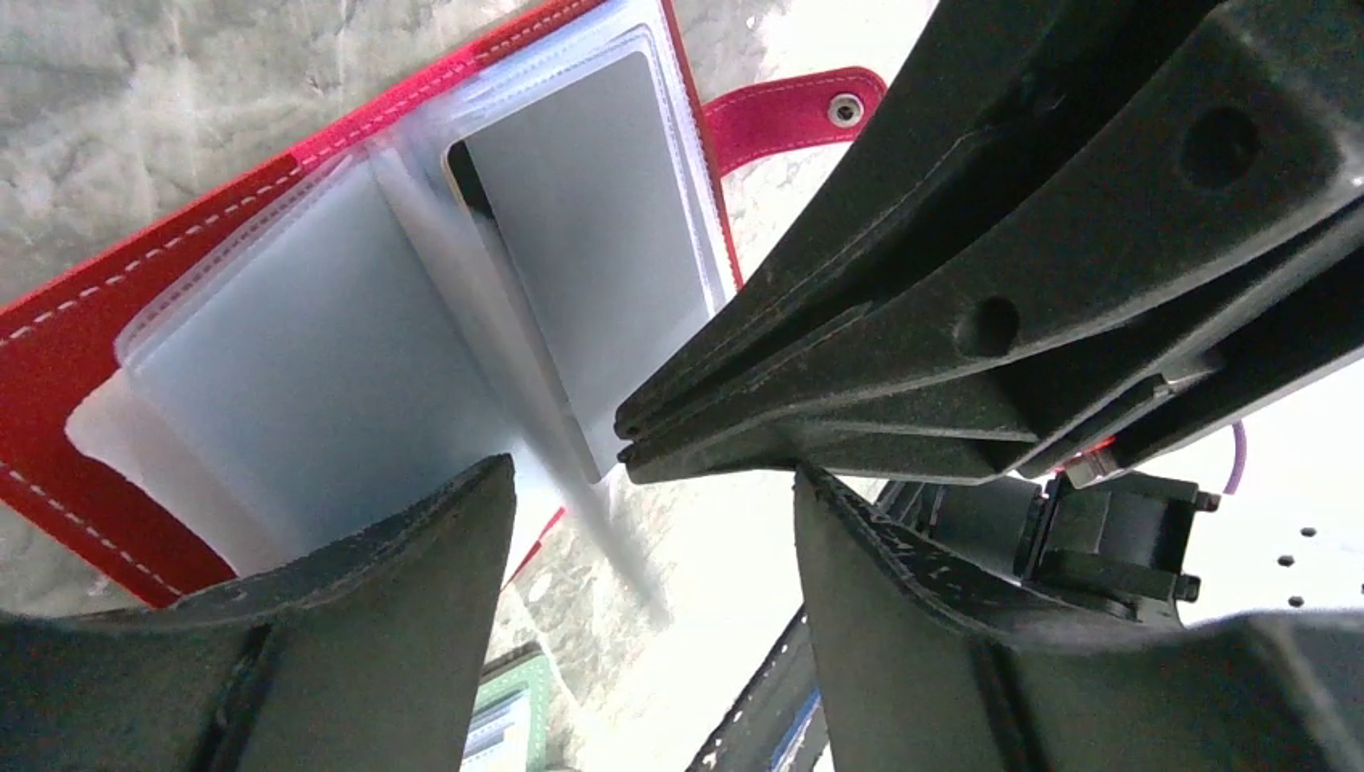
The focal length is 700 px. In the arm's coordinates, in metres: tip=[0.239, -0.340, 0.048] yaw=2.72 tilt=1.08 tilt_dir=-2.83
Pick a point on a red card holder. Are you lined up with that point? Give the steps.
Red card holder: pixel (63, 325)
Where the gripper would land if lowered straight down: (566, 447)
Offset right in the image ≈ -0.084 m
Offset up in the image ≈ 0.039 m
Image right, in the arm's axes = (cos(yaw), sin(yaw)) = (cos(2.72), sin(2.72)) = (-0.912, 0.409)
Image up, in the arm's axes = (-sin(yaw), cos(yaw)) = (-0.409, -0.912)
Move = offset right × image right + offset up × image up = -0.084 × (-0.912, 0.409) + 0.039 × (-0.409, -0.912) = (0.061, -0.070) m
Goal = tip + move = (0.239, -0.340) + (0.061, -0.070) = (0.300, -0.410) m
Length of the move = √(0.061² + (-0.070)²) = 0.093 m
Lined up (within 0.02 m)? 0.093 ≥ 0.02, so no
